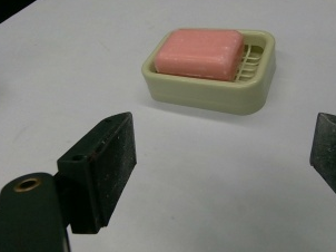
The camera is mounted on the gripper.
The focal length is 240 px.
Input: Please tell me how long the pink soap bar at pixel x=199, y=53 is.
Output: 7.6 cm
Input: distance the cream soap dish at pixel x=210, y=94 and the pink soap bar at pixel x=199, y=53
Output: 3.7 cm
Input: Range to the pink soap bar at pixel x=199, y=53?
Output: 21.6 cm
Input: How far is the cream soap dish at pixel x=210, y=94 from where the picture was taken?
Output: 21.5 cm
